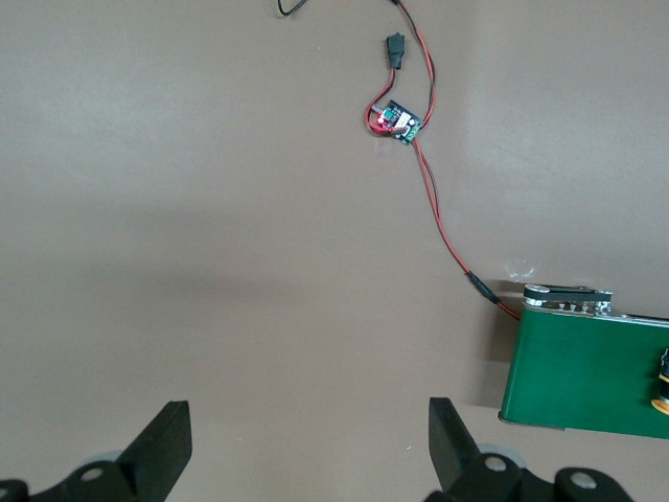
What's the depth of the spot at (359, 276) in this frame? Approximately 550 mm.
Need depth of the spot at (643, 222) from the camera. The spot at (643, 222) sits about 531 mm away.
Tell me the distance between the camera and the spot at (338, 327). Around 565 mm.
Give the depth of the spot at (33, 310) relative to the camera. That's 565 mm.
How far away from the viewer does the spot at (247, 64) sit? It's roughly 499 mm from the lens.
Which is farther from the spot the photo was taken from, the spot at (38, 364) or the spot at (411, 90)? The spot at (38, 364) lies farther out.
